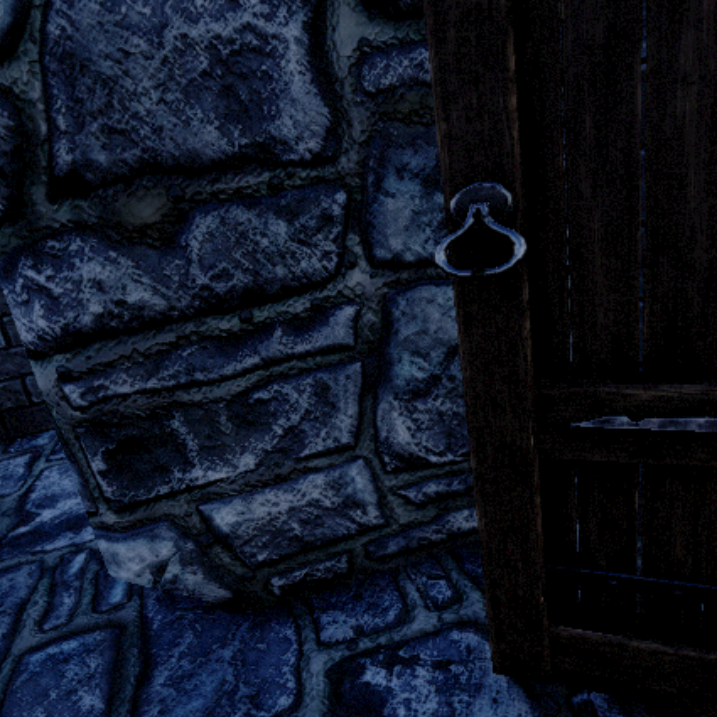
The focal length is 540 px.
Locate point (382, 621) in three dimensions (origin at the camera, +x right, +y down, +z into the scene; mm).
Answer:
(68, 731, 1474)

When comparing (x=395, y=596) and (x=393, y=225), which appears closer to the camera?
(x=393, y=225)

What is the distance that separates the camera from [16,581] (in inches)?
77.0

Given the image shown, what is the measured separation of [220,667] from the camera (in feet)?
4.66

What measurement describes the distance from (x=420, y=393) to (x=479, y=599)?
23.7 inches

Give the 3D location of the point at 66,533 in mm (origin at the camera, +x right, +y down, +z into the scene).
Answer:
(-1179, 715, 2213)

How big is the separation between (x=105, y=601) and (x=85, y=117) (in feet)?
4.75

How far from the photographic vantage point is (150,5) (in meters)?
1.15

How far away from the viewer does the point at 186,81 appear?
3.93 feet

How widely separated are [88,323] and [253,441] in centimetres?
49

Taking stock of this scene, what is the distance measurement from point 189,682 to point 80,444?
675 millimetres

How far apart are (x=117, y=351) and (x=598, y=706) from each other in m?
1.34

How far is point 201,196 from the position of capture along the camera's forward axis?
4.13 feet

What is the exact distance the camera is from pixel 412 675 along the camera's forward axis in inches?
50.8

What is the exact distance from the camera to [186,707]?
1318 mm

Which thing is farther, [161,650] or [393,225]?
[161,650]

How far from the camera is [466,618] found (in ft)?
4.70

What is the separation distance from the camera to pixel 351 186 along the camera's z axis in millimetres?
1347

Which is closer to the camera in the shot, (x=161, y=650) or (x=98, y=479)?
(x=98, y=479)

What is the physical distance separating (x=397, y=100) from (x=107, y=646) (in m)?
1.69

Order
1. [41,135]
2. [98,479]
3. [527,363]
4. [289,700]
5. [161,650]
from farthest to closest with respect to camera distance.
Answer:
[161,650] > [98,479] > [289,700] > [41,135] > [527,363]

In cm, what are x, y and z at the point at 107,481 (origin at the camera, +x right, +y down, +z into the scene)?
(-63, 31, 138)

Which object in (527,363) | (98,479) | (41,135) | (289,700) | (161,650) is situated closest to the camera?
(527,363)
